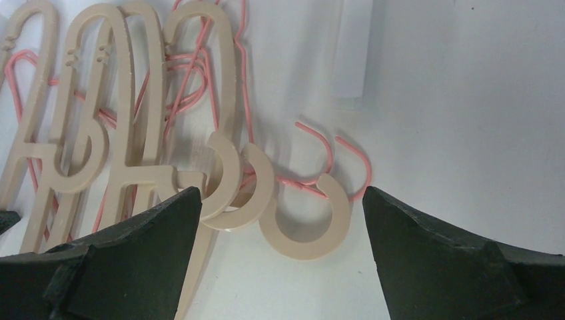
Q1. Is it a move to the right to line the TCP up with the beige hook at [297, 250]? (Y/N)
A1. Y.

Q2. Give me the depth of the beige hook at [297, 250]. (in cm) Roughly is fine. Digits only.
A2. 24

